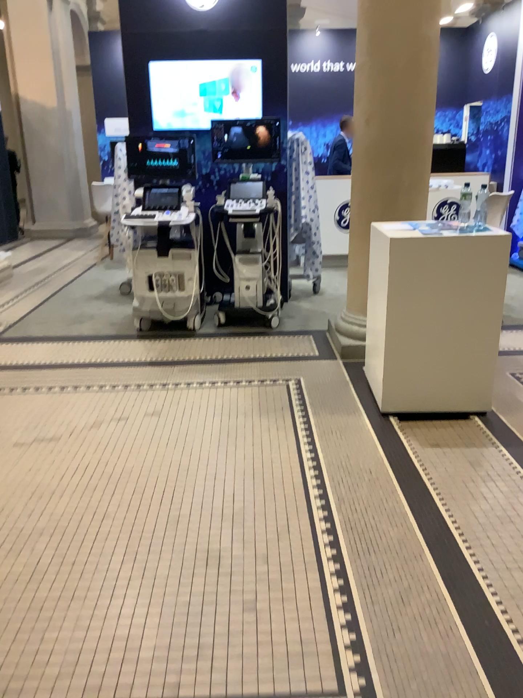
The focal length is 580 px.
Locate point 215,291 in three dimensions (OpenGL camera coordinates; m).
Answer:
(-0.39, 0.42, -4.96)

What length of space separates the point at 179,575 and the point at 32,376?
239cm

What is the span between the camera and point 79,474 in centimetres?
269

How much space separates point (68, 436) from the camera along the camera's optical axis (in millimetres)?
3078

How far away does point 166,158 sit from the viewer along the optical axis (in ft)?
15.4

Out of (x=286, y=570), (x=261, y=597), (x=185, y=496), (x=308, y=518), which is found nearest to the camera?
(x=261, y=597)

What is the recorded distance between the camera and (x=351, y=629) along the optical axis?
1784mm

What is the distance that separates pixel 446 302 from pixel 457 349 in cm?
27

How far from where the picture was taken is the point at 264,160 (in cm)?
492

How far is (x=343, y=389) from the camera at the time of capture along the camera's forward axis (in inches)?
142

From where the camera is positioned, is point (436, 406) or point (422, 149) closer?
point (436, 406)

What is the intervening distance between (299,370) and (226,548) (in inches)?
74.7

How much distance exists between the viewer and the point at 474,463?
107 inches

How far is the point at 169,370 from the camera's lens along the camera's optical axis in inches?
158

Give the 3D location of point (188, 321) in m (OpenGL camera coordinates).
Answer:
(-0.60, 0.16, -4.80)

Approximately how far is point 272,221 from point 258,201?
0.19 meters

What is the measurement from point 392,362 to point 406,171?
1442 millimetres

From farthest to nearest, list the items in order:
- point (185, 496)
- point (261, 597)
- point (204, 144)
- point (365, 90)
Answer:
point (204, 144) → point (365, 90) → point (185, 496) → point (261, 597)

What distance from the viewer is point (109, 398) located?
3.59 m

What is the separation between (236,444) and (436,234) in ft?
4.81

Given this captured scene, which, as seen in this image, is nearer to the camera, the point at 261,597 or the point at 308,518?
the point at 261,597

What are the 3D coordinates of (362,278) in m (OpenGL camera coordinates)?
(0.73, 0.45, -4.12)

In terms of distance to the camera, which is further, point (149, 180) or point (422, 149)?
point (149, 180)
